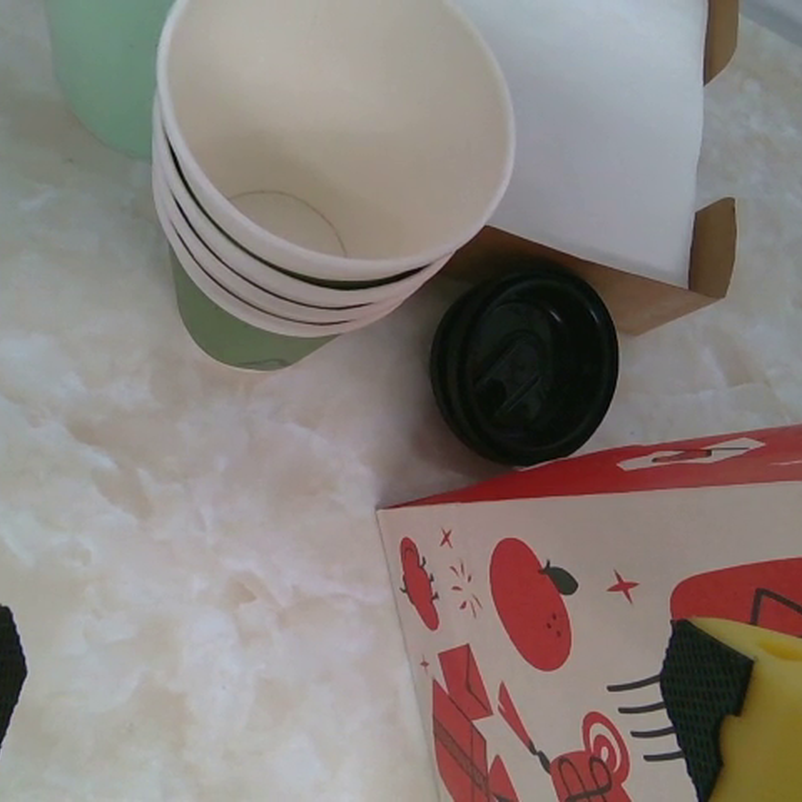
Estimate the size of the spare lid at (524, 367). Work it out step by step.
True size ≈ 9.4 cm
Endpoints: (456, 436), (597, 294)
Apparent size = √((597 − 456)² + (436 − 294)²) = 200 px
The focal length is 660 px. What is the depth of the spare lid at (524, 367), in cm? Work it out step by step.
Distance from the camera = focal length × true size / apparent size = 660 × 9.4 / 200 = 31.0 cm
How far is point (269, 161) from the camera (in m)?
0.24
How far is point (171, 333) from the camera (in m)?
0.29
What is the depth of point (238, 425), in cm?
29.1
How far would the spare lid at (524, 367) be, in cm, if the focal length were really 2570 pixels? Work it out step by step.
Distance from the camera = focal length × true size / apparent size = 2570 × 9.4 / 200 = 120.8 cm
